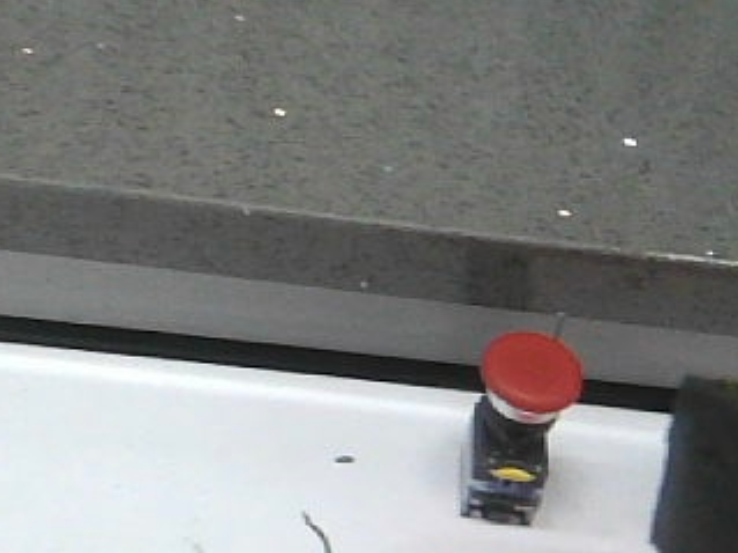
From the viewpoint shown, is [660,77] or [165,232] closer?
[165,232]

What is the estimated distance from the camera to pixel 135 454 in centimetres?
48.1

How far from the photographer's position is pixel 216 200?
0.462 meters

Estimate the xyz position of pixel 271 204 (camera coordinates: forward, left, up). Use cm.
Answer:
(46.5, 4.0, 3.0)

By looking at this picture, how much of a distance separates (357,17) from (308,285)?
0.577ft

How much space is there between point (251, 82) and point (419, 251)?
127mm

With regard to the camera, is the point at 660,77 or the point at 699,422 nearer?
the point at 699,422

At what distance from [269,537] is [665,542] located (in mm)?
363

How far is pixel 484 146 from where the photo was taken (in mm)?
515

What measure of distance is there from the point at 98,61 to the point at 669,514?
0.466 metres

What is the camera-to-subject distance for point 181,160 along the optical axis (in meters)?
0.479

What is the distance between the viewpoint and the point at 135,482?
47.1 centimetres

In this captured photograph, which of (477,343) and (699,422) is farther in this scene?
(477,343)

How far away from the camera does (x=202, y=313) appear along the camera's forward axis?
0.509 metres

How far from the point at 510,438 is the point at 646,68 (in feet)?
0.774

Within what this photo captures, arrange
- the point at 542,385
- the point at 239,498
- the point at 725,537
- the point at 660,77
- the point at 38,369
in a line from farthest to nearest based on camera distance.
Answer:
the point at 660,77 → the point at 38,369 → the point at 239,498 → the point at 542,385 → the point at 725,537

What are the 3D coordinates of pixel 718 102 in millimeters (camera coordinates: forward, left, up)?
(567, -172, 86)

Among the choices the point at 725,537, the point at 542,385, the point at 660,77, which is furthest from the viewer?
the point at 660,77

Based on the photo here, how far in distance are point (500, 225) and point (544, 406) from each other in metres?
0.081

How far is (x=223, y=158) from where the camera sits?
48.4 centimetres

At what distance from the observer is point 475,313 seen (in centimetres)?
49.7

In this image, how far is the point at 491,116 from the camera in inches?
21.04

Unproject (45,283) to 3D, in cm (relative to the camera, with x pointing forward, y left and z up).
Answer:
(49.9, 14.4, -0.3)
